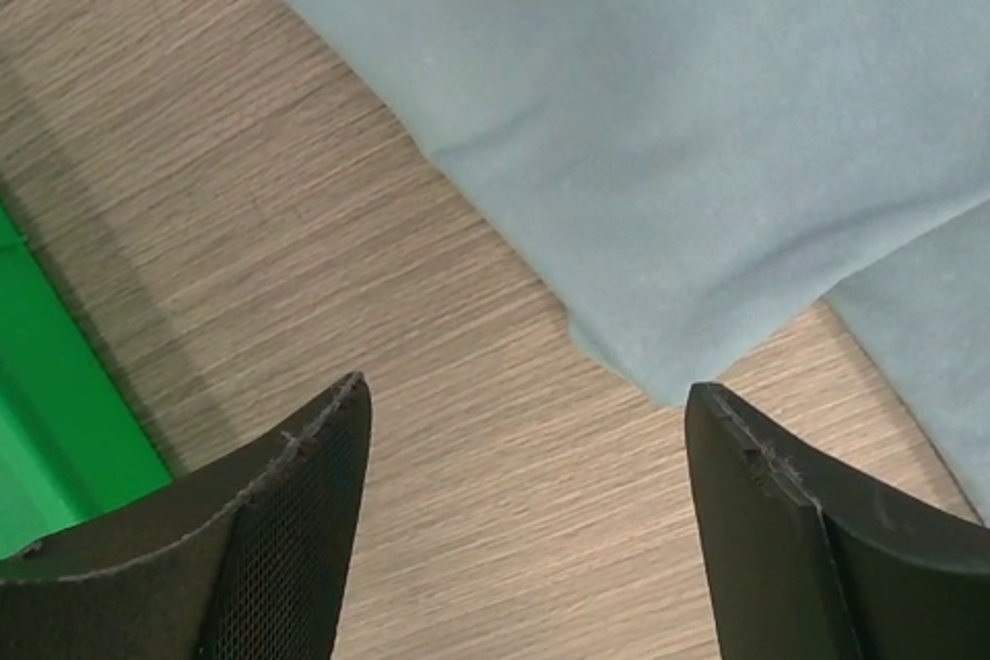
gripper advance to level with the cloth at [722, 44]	0.14 m
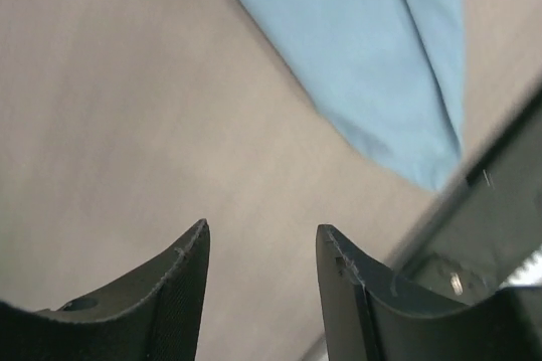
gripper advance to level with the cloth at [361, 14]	0.18 m
